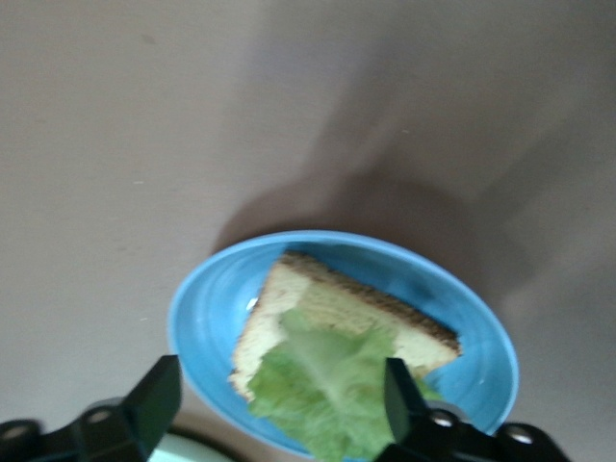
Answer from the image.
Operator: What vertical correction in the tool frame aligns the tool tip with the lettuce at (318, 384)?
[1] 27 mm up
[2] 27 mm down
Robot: 2
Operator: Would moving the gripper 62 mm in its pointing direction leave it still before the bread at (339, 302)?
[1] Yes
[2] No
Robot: 2
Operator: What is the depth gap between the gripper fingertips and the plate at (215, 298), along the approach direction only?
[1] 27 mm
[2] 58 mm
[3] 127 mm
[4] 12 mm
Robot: 2
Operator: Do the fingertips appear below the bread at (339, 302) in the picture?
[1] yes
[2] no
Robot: 1
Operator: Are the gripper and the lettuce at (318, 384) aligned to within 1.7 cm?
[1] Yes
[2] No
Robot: 2
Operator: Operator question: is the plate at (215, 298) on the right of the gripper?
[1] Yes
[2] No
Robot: 2
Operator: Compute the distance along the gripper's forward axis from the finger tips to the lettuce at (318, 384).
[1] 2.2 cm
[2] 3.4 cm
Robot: 2
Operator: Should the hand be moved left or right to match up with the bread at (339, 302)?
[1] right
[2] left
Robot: 1
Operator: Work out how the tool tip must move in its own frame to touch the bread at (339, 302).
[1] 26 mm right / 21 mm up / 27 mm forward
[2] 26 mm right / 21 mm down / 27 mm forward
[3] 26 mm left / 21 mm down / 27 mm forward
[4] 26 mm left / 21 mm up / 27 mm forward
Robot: 1
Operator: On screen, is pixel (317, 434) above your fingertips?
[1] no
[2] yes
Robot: 1
